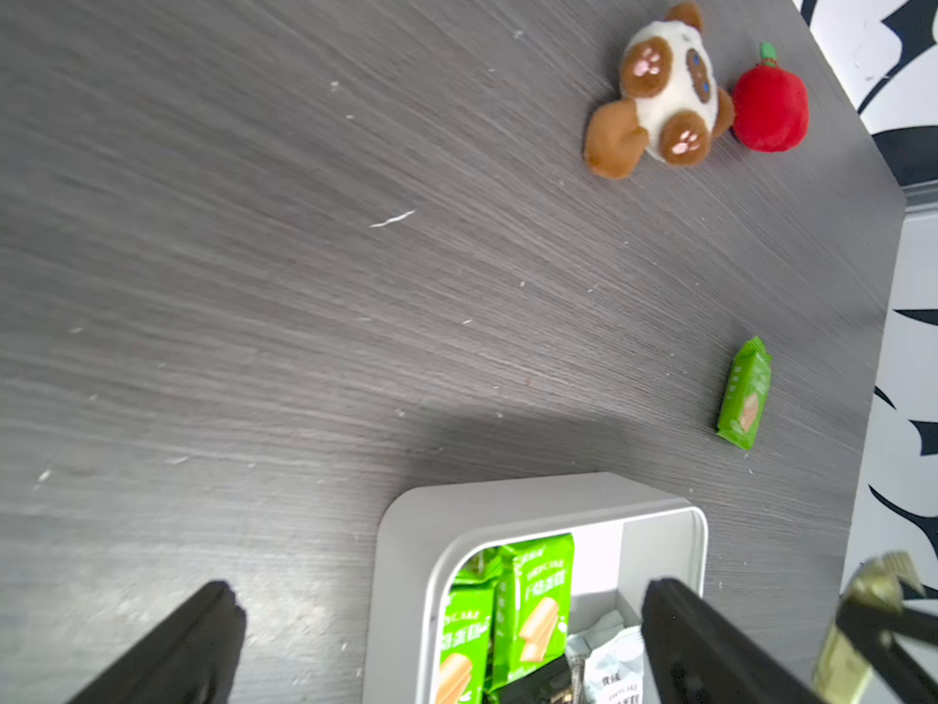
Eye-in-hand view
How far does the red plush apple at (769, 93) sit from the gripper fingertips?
41.6 centimetres
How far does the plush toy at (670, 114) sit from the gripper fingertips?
28.6 centimetres
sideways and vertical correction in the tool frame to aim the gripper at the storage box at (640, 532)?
right by 14.2 centimetres, then down by 13.6 centimetres
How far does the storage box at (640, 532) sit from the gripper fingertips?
24.6 centimetres
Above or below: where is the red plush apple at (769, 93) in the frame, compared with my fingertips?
above
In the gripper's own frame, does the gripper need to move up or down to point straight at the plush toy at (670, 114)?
up
